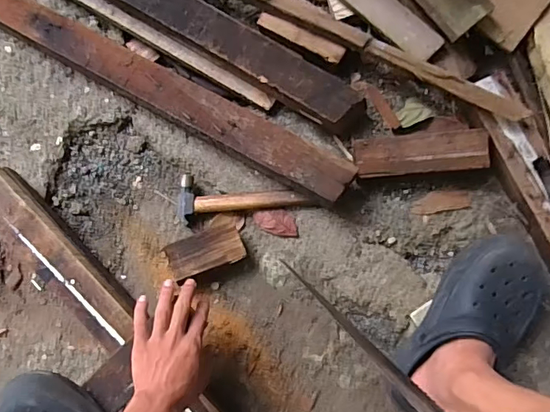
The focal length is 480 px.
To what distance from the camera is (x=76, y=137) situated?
2.598ft

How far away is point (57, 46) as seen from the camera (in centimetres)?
75.5

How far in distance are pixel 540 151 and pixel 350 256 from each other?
0.290 m

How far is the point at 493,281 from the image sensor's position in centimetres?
66.1

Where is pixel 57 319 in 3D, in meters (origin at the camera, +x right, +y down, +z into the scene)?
(-0.370, 0.193, 0.748)

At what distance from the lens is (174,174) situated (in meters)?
0.784

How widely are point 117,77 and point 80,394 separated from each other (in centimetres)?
47.9

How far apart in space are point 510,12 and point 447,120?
0.534ft

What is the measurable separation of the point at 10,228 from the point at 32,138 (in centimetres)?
18.8

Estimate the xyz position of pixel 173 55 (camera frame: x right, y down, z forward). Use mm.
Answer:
(-171, -242, 786)

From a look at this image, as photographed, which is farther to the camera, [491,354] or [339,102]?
[339,102]

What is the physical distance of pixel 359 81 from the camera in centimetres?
78.1

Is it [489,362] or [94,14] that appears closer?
[489,362]

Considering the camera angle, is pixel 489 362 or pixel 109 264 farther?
pixel 109 264

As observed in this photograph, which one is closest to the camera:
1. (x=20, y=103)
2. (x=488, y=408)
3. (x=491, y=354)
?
(x=488, y=408)

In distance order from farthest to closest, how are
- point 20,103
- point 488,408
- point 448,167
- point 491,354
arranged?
point 20,103
point 448,167
point 491,354
point 488,408

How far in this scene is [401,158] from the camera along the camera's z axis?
2.366 ft

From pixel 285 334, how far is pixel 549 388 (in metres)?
0.368

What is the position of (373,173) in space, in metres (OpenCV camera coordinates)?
(0.138, -0.044, 0.733)

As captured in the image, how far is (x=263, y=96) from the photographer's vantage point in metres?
0.756

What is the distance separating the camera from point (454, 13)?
0.708 m

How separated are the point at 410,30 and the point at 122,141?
47.2cm

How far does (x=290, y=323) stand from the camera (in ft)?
2.391
